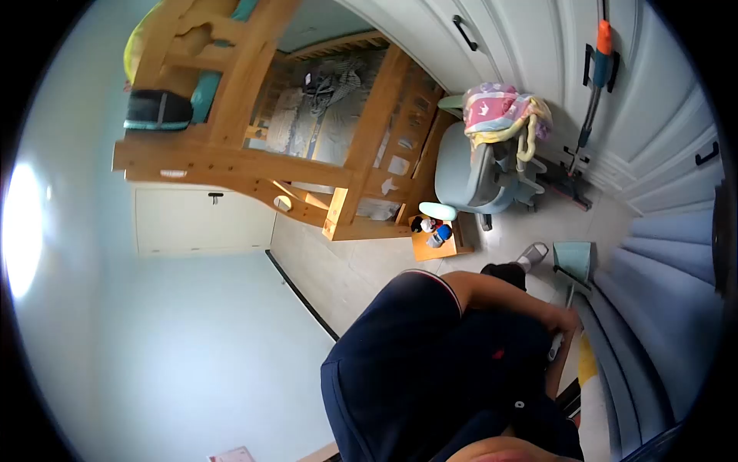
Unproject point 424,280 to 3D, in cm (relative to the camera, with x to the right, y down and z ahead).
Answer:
(8.1, 6.1, 34.2)

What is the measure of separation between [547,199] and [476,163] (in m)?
0.838

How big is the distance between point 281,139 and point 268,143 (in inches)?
11.95

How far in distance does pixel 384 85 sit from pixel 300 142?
55.84 inches

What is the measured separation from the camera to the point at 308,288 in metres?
2.500

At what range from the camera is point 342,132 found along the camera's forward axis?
1.603 metres

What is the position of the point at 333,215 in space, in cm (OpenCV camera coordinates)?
(-15.3, -10.3, 100.4)

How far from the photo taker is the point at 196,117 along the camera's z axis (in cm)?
46.5

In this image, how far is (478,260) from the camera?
1.391m

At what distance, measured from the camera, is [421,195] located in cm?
131.5

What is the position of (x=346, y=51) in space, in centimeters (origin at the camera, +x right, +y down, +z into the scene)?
(-19.3, -152.8, 147.3)

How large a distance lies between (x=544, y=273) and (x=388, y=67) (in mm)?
1364

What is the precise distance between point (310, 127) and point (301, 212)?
4.040 ft

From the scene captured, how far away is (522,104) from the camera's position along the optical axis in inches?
16.89

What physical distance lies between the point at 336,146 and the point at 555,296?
5.895 ft

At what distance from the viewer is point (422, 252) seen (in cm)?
134.5

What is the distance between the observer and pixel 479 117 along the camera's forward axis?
0.536 meters

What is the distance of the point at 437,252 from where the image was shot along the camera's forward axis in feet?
4.171
